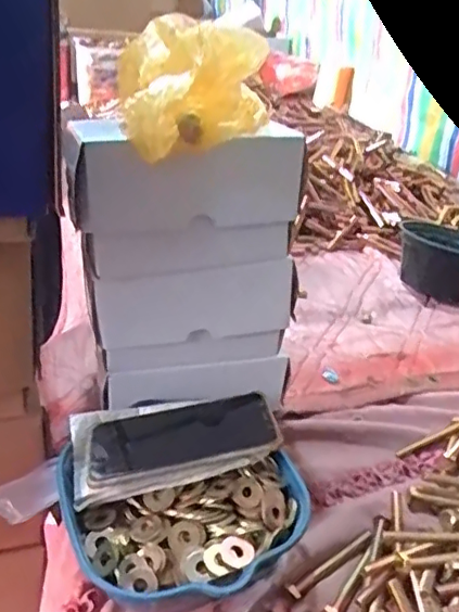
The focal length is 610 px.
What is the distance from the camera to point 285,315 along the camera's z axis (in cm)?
57.2

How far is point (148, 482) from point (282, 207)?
0.250m

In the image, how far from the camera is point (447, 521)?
519 millimetres

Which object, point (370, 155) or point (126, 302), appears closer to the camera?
point (126, 302)

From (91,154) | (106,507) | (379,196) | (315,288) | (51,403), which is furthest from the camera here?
(379,196)

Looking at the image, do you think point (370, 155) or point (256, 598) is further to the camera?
point (370, 155)

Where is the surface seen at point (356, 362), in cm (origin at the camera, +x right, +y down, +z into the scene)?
(16.1, 7.2, 77.7)

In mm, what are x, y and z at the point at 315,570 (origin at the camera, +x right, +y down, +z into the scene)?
(71, 219, 507)

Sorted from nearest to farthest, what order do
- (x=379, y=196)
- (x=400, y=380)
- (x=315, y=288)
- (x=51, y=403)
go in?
(x=51, y=403), (x=400, y=380), (x=315, y=288), (x=379, y=196)

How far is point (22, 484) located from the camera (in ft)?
1.681

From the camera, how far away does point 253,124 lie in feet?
1.469

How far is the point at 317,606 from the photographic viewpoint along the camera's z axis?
0.483 metres

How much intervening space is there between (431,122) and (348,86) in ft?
1.301

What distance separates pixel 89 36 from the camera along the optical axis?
1.753 meters

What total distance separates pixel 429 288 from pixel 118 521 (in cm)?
62.4

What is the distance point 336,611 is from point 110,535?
18.7 cm

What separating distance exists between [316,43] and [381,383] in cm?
166.7

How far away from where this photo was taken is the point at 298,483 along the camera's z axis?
0.503 metres

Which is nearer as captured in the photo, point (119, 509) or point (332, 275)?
point (119, 509)

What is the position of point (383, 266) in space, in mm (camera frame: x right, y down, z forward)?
(250, -64, 1002)

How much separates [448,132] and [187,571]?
1.337 m

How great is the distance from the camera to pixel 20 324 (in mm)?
469

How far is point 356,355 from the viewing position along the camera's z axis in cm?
79.2
